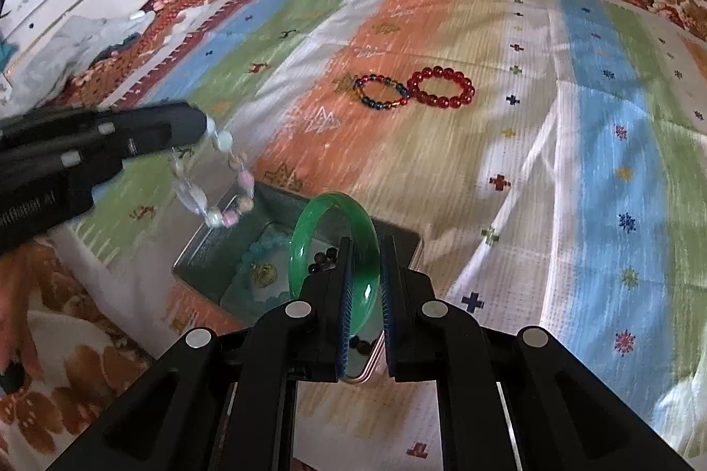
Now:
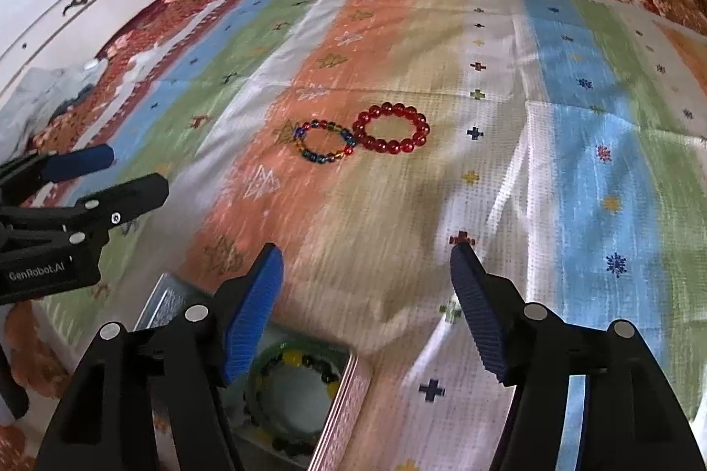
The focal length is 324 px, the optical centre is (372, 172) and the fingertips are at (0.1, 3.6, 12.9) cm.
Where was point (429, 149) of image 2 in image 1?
[473, 108]
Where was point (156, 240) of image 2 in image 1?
[213, 166]
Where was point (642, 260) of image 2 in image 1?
[649, 224]
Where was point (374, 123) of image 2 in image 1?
[426, 82]
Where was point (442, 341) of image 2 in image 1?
[483, 260]
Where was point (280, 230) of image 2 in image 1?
[340, 161]
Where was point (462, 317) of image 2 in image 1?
[499, 242]
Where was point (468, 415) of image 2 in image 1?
[503, 327]
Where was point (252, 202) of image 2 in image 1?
[313, 136]
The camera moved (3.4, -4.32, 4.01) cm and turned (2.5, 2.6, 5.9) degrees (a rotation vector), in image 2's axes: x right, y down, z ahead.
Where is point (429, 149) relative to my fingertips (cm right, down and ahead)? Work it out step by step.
In image 1: (473, 108)
Lens distortion: too large to triangulate
Estimated depth ~ 30.0 cm
Right of the camera = (x - centre x) * depth / focal length = (429 - 372) * 30.0 / 324 = 5.3 cm
Down from the camera = (y - centre y) * depth / focal length = (149 - 172) * 30.0 / 324 = -2.1 cm
From the fingertips = (right, down, depth) - fingertips = (5.3, -2.1, 30.0) - (0.1, 3.6, 12.9) = (5.2, -5.7, 17.1) cm
Between the fingers? no
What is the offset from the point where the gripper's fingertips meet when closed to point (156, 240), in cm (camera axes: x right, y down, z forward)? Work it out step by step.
In image 1: (213, 166)
Lens distortion: too large to triangulate
Estimated depth ~ 26.5 cm
Right of the camera ~ -21.5 cm
Down from the camera ~ 6.9 cm
From the fingertips = (right, down, depth) - fingertips = (-21.5, 6.9, 26.5) - (0.1, 3.6, 12.9) = (-21.6, 3.3, 13.6) cm
Between the fingers? no
